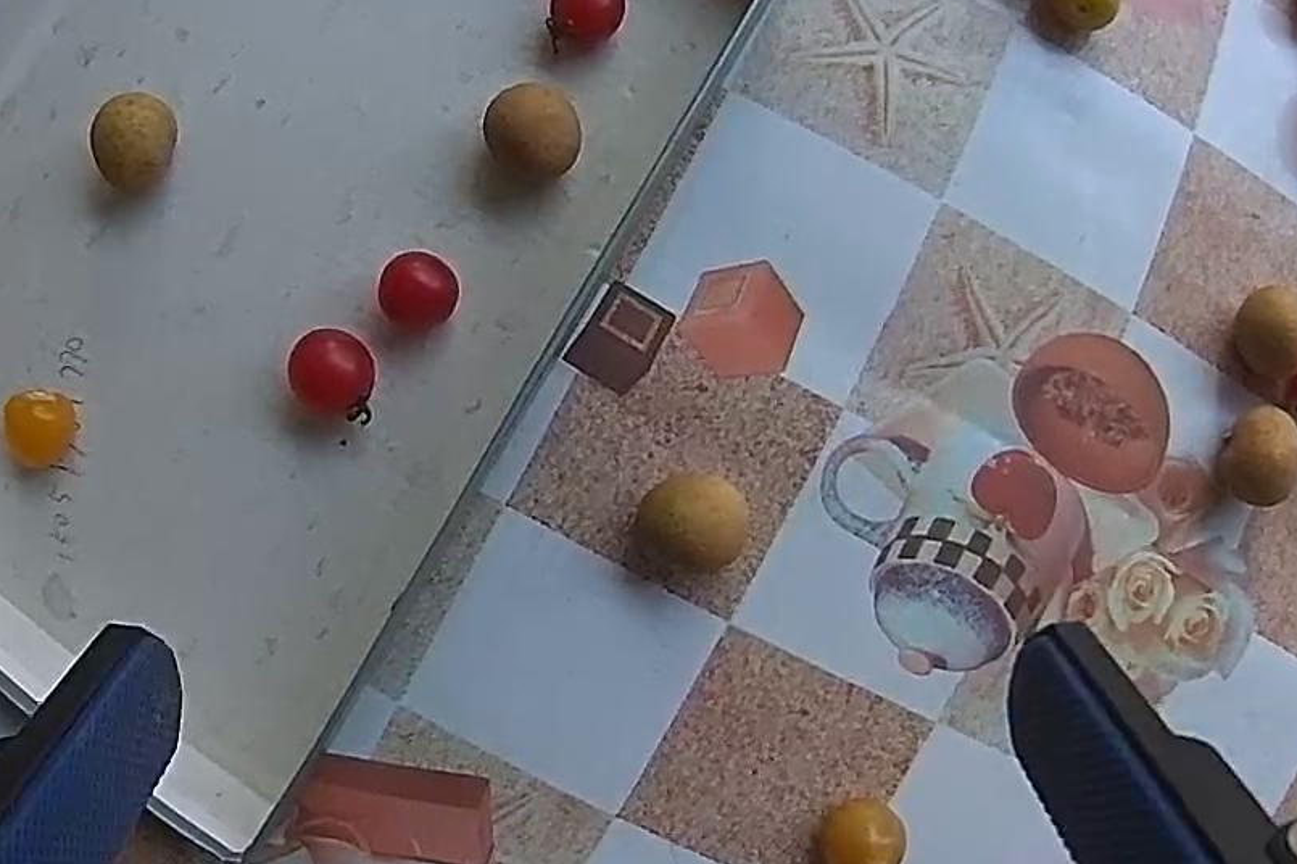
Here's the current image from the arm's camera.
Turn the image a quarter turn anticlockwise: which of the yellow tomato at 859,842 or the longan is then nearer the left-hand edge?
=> the longan
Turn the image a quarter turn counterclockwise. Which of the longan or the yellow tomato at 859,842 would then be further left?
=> the longan
